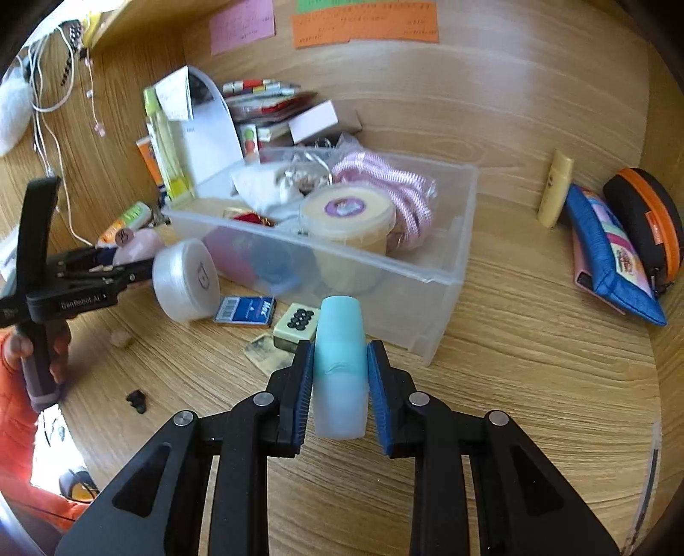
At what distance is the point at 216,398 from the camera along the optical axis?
0.510 ft

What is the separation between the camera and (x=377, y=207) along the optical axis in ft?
0.580

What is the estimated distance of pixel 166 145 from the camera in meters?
0.307

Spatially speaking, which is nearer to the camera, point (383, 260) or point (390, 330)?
point (383, 260)

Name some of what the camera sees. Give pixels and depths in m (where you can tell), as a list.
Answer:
- pink rope (385, 188)
- table (535, 385): 0.137 m
- light blue tube (340, 368): 0.106 m
- blue card box (246, 311): 0.201 m
- clear plastic bin (445, 278)
- lidded cream tub (346, 227): 0.165 m

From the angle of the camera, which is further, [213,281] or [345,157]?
[345,157]

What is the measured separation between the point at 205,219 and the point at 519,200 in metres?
0.389

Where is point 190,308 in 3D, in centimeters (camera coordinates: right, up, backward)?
(-10.8, -1.8, -17.2)

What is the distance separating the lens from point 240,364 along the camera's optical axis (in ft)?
0.573

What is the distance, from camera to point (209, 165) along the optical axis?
341 millimetres

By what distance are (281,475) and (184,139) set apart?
1.498 feet

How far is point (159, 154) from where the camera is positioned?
30.4 centimetres

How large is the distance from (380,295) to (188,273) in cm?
13.4

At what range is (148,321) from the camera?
0.681 ft

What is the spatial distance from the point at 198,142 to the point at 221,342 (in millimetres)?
316

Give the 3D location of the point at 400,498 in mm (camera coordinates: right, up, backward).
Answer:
(34, -116, -105)

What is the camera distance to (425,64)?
23.6cm

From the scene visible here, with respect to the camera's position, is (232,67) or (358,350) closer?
(358,350)
